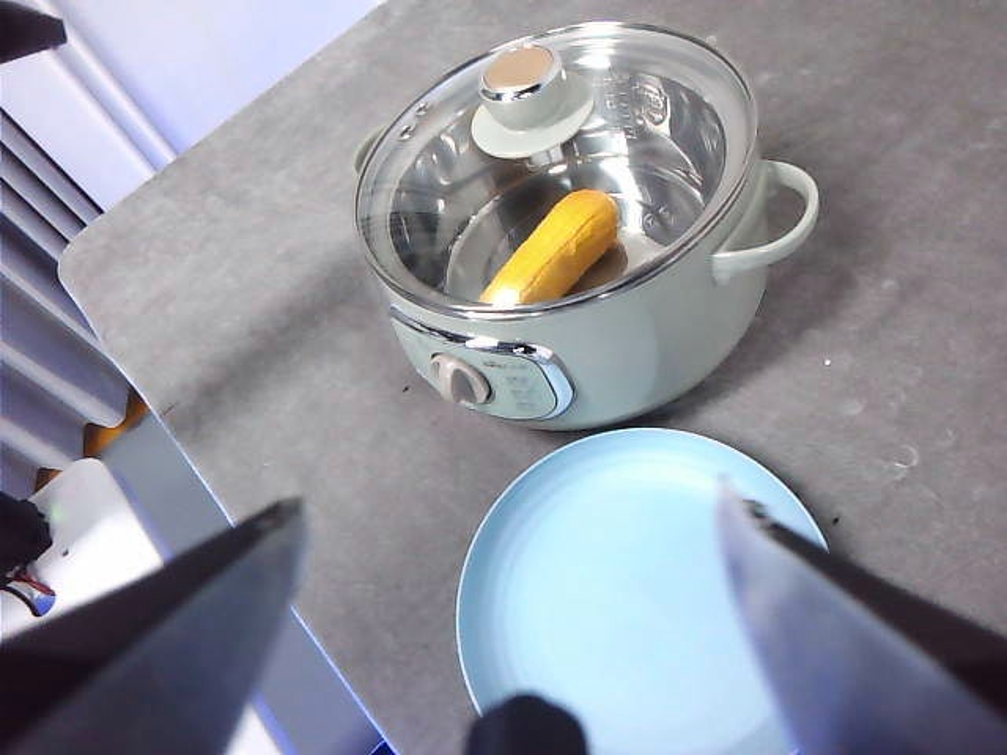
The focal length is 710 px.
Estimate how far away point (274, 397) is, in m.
0.563
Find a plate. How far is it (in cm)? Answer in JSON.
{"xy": [595, 609], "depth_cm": 39.4}
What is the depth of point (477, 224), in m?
0.517
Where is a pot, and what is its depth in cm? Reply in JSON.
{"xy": [631, 110], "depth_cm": 47.1}
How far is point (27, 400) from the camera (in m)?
1.430
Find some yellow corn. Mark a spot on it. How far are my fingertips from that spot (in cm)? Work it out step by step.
Where the fingertips would meet: at (515, 512), depth ≈ 13.4 cm
Yellow corn: at (575, 235), depth ≈ 44.6 cm
Ahead = object depth − fingertip depth = 44.6 − 13.4 = 31.2 cm
Right of the fingertips ≈ 3.7 cm
Down from the fingertips ≈ -11.4 cm
Straight-line distance = √(ahead² + right² + down²) = √(31.2² + 3.7² + (-11.4)²) = 33.4 cm
